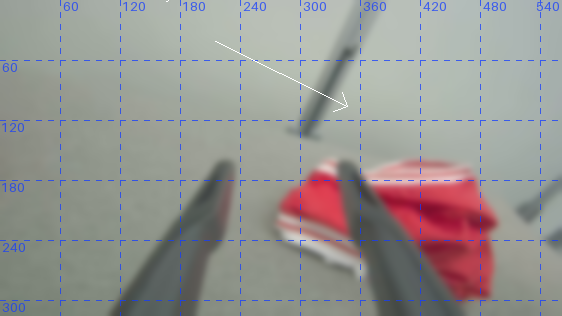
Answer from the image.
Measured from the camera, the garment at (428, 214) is 9.6 inches away.
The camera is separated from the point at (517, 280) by 14.1 inches.
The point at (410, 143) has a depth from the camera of 33.9 inches.
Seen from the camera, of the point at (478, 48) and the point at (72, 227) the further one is the point at (478, 48).
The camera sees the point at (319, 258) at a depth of 10.6 inches.
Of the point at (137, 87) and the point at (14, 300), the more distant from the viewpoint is the point at (137, 87).
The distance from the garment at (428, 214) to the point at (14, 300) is 12.3 inches.
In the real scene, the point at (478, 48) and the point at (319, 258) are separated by 29.5 inches, point to point.
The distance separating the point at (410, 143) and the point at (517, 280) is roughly 21.8 inches.
